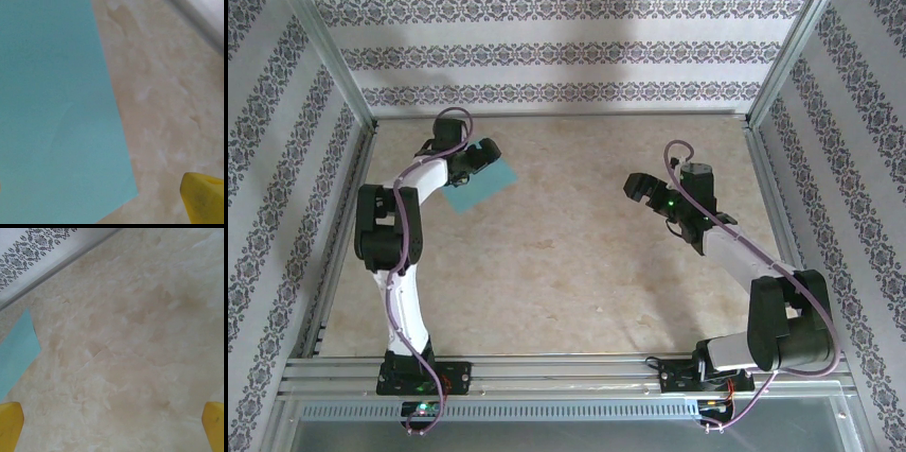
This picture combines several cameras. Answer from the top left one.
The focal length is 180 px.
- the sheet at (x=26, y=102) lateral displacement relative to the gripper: left 4.7 centimeters
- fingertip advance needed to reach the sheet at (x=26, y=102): 5.6 centimeters
